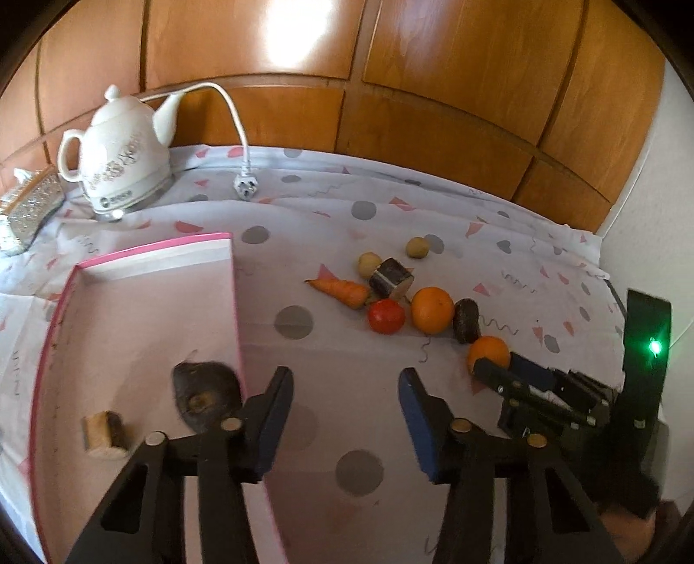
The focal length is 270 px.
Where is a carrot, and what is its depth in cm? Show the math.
Position in the image: (340, 291)
Opposite edges: (319, 277), (367, 301)
Apparent span = sqrt((367 - 319)^2 + (301 - 277)^2) = 54 px
Real span: about 4.8 cm
Depth = focal length * real span / apparent span = 270 * 4.8 / 54 = 24.0 cm
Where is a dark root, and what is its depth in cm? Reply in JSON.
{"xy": [204, 391], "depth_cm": 12.9}
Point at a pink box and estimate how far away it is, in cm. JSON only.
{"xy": [129, 312], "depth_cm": 17.6}
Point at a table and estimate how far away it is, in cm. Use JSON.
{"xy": [542, 278], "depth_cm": 33.8}
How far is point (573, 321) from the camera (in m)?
0.292
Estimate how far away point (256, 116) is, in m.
0.340
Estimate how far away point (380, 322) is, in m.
0.206
